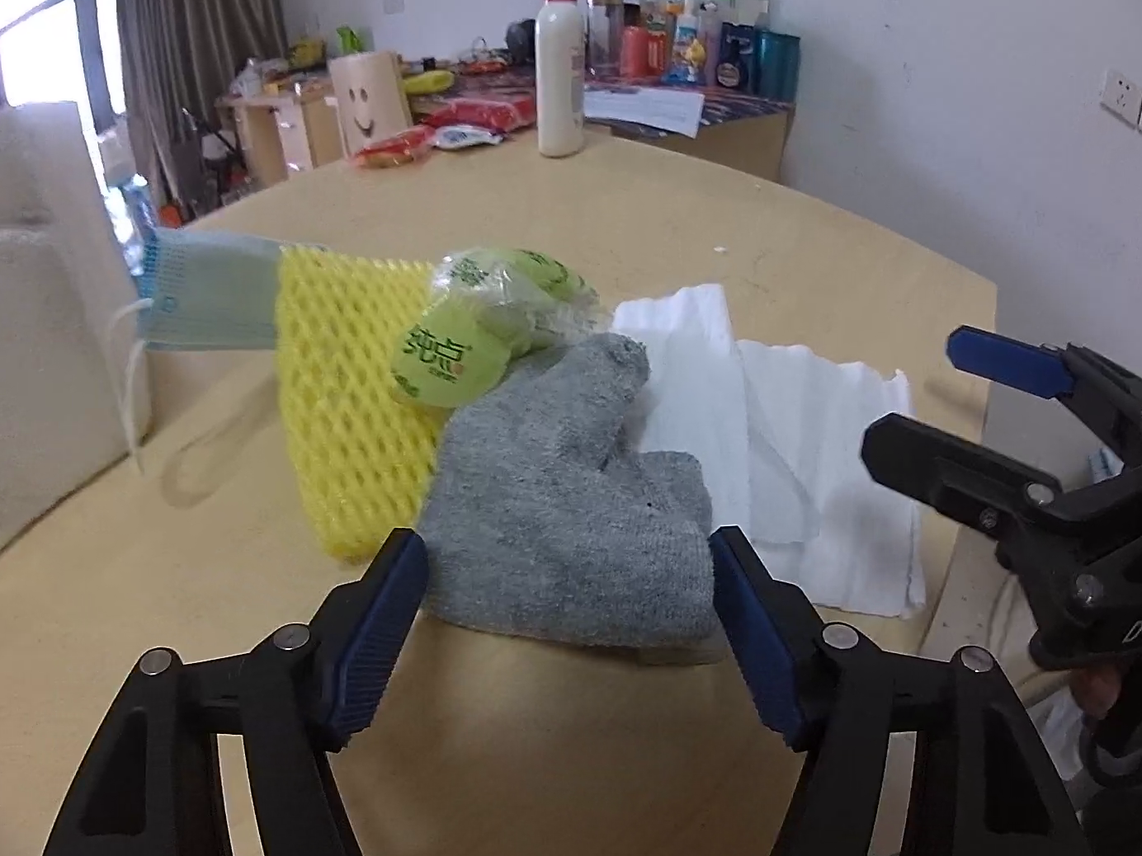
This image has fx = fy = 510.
Query: To blur out the blue face mask for privacy, which half of the image can stay sharp, left or right?
1: left 2: right
Result: 2: right
Query: For someone standing across from the camera and looking straight back at it, is the grey sock seen at <568, 512> to the left or right of the blue face mask?
1: left 2: right
Result: 1: left
